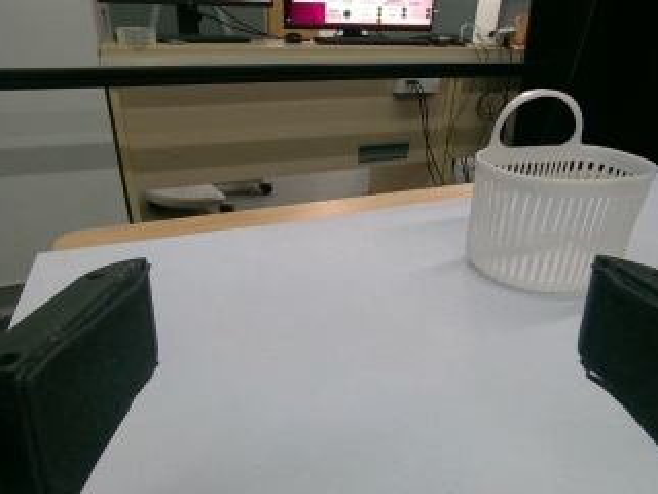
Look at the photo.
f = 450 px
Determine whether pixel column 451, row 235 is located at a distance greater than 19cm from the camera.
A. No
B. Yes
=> B.
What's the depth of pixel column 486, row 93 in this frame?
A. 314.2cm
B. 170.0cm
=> B.
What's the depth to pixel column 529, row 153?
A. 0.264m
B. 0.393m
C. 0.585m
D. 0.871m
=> B.
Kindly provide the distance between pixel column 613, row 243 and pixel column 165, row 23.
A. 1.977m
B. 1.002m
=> A.
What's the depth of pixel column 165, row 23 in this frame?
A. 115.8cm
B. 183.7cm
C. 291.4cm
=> B.
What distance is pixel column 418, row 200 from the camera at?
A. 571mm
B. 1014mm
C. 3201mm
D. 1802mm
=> A.
